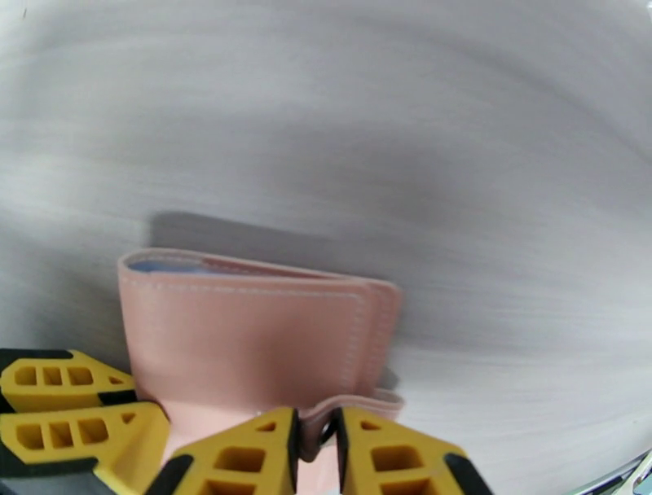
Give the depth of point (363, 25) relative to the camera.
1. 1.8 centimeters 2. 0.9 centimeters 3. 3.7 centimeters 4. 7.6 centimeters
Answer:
4
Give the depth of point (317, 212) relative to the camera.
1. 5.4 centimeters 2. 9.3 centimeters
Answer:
2
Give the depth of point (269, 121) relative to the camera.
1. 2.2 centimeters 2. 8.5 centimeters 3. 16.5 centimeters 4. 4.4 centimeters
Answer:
2
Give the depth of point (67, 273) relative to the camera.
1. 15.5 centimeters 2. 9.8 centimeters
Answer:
2
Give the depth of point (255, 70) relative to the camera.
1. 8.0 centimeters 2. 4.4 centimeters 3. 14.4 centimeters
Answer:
1
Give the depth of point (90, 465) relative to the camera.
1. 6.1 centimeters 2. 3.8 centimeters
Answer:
1
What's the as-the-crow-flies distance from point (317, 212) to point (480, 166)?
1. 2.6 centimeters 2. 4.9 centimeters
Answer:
2
